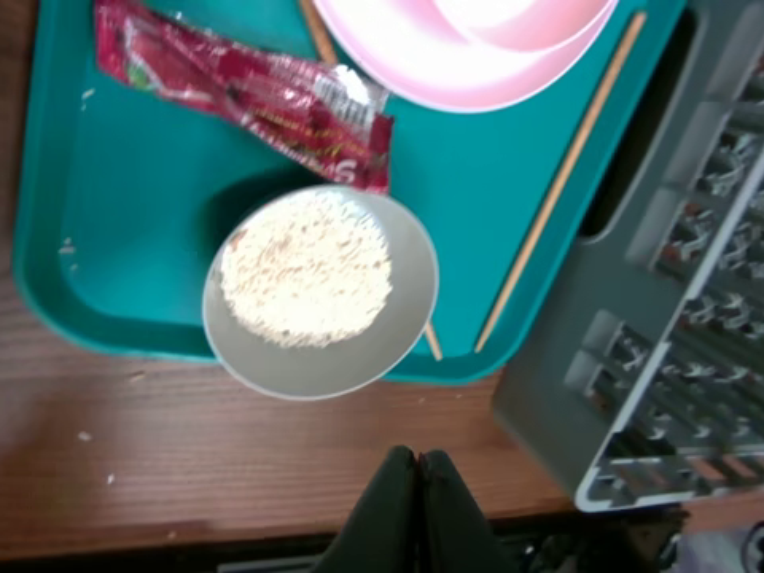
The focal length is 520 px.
Seen from the wrist camera, the red wrapper is offset from the fingertips by 2.1 inches to the left.
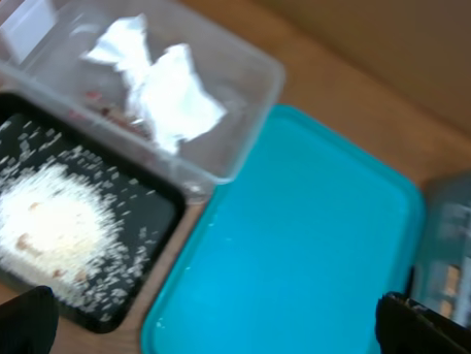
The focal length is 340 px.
Seen from the wrist camera, the black tray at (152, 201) is offset from the fingertips by 3.5 inches to the left.
